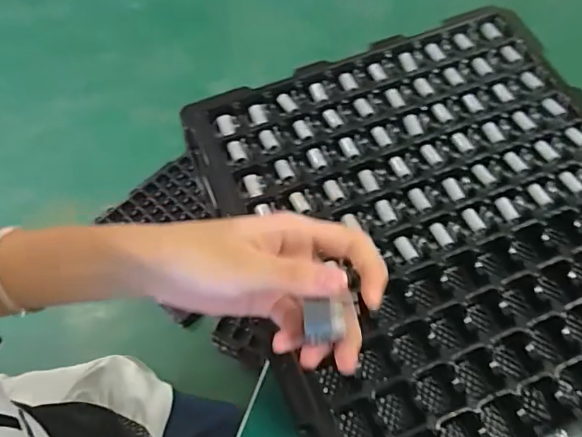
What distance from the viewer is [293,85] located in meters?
0.51

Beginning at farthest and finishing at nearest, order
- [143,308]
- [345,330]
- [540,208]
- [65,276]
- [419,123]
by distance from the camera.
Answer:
[143,308], [419,123], [540,208], [65,276], [345,330]

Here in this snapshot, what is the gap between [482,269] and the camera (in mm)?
402

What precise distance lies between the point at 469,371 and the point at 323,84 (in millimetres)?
300

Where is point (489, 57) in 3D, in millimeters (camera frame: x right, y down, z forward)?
(198, -159, 514)

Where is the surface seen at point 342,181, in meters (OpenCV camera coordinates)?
(0.046, -0.032, 0.450)

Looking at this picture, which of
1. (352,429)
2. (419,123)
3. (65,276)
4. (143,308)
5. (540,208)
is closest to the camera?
(65,276)

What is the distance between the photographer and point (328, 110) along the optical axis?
494mm

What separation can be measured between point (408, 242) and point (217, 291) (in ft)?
0.69

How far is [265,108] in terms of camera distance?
0.50 meters

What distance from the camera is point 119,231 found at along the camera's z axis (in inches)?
11.52

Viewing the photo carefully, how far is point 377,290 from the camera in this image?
0.831ft

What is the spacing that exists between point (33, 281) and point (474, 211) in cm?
34.0

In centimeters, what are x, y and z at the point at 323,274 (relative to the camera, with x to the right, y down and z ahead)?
(1.6, 2.8, 24.7)

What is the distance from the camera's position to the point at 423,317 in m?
0.38

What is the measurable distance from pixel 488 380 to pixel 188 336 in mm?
909

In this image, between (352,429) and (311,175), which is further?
(311,175)

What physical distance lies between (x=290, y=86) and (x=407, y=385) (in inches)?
11.94

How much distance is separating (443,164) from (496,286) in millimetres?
122

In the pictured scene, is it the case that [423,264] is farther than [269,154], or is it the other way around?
[269,154]

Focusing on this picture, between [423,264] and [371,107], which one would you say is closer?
[423,264]

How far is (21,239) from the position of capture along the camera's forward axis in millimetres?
339

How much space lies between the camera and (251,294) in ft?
0.87
